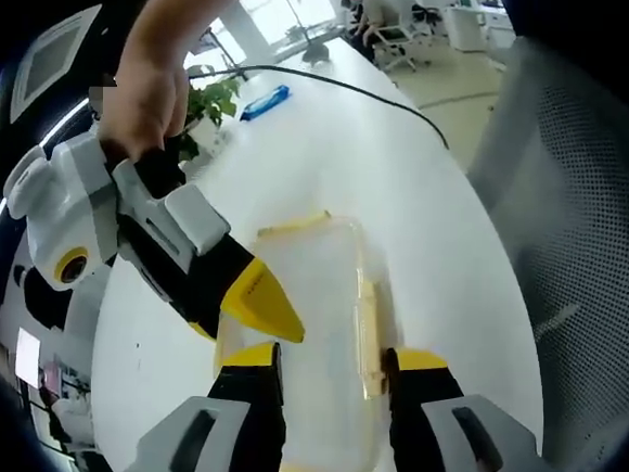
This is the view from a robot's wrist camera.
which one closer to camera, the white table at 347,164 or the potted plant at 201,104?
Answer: The white table.
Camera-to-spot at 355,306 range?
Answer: 19.5 centimeters.
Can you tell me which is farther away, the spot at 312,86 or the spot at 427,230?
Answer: The spot at 312,86.
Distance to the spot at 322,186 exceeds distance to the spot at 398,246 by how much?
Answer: 9.6 centimeters.
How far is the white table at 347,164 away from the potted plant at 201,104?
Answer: 52.5 centimeters.
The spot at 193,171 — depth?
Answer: 64.8 centimeters.
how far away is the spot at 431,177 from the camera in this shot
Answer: 23.1 centimeters.
